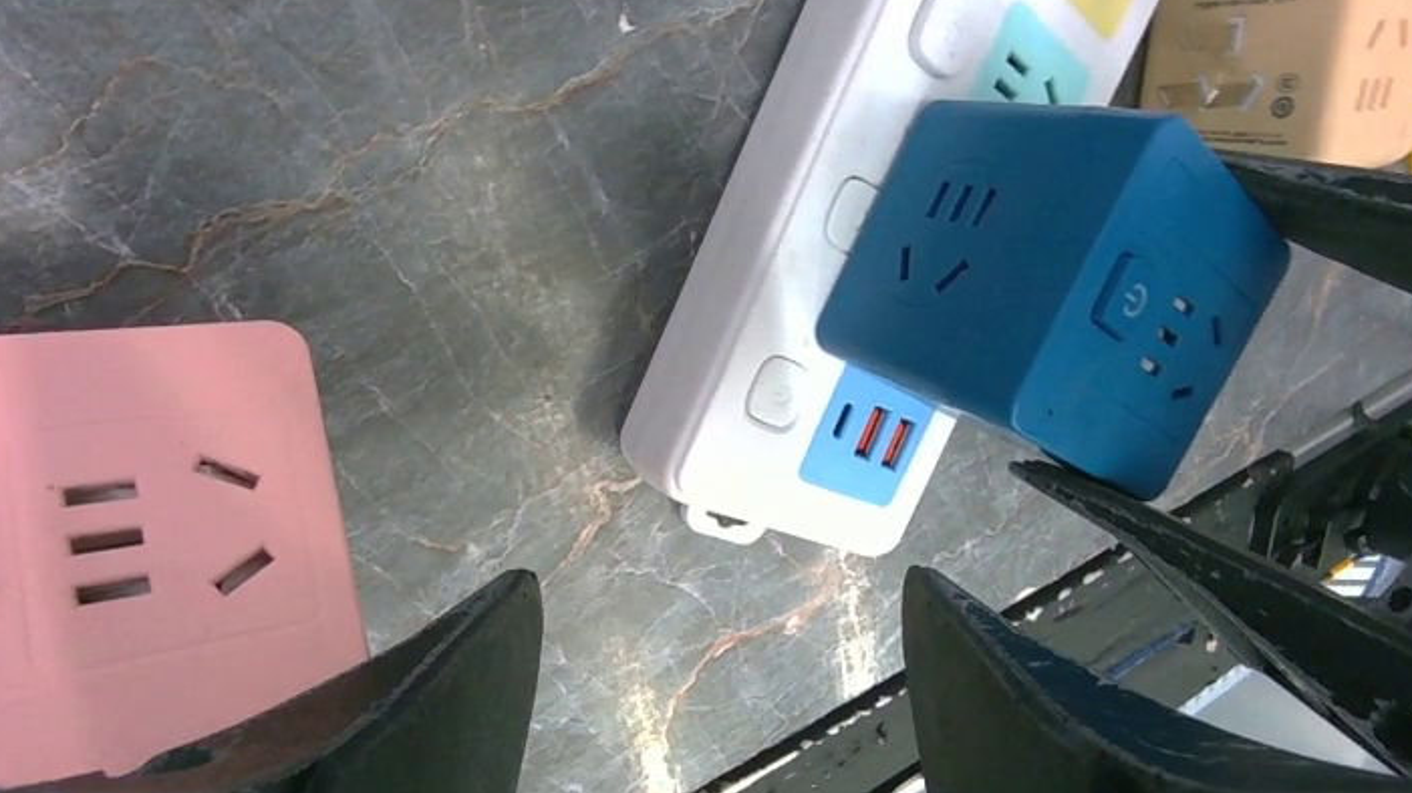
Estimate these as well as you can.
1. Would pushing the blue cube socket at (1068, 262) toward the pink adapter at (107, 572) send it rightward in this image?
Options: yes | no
no
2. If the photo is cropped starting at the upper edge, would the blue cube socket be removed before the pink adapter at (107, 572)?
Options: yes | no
yes
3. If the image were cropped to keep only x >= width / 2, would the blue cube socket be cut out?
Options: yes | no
no
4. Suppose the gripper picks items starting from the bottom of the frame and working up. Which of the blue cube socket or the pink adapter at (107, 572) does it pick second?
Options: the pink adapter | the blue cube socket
the blue cube socket
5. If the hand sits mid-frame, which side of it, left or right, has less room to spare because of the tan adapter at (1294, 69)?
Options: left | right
right
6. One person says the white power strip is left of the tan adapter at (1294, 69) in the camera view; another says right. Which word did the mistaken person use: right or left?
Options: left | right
right
